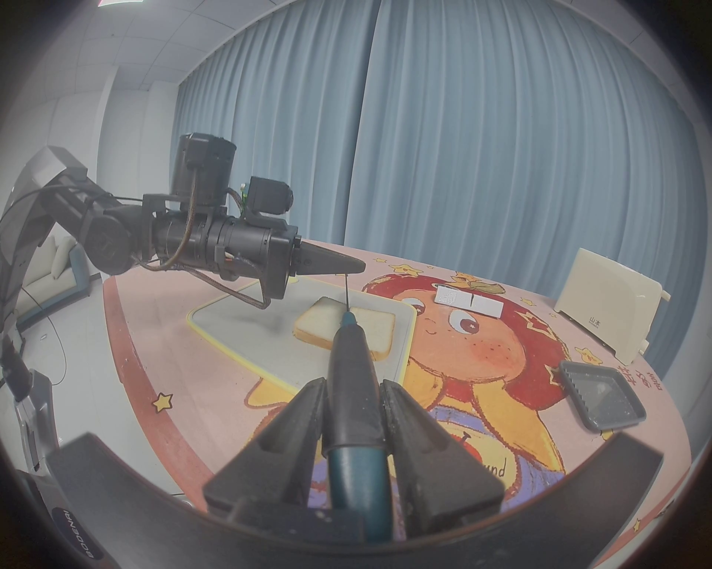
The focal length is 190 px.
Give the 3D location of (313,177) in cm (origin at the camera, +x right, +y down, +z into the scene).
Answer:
(-26.1, -65.4, 107.3)

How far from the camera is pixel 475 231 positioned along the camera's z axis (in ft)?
2.782

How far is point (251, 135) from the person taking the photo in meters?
1.173

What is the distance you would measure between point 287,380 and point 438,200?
997 mm

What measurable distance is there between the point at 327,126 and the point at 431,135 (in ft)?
1.967

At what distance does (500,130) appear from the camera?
62.3 centimetres

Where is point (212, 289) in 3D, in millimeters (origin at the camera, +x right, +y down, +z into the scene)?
(-224, 8, 258)

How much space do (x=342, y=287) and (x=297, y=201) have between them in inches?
43.78

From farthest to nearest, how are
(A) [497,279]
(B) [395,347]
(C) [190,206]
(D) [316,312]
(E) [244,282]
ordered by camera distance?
(A) [497,279] → (E) [244,282] → (D) [316,312] → (B) [395,347] → (C) [190,206]

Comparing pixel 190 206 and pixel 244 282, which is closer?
pixel 190 206

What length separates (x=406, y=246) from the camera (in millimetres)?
1029

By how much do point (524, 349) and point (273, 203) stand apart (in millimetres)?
341

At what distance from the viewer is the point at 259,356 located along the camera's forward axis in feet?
0.523

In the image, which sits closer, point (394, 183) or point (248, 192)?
point (248, 192)

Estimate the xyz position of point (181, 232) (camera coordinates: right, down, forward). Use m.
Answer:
(-0.153, -0.045, 0.128)

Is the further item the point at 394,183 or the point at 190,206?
the point at 394,183

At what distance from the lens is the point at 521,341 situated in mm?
217

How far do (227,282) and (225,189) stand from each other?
187mm

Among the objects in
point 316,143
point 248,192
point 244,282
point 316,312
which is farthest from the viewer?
point 316,143

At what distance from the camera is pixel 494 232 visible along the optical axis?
2.655 ft

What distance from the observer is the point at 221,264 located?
145 mm

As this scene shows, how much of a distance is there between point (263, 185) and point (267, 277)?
8.1cm

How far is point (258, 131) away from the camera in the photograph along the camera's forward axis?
113.2cm
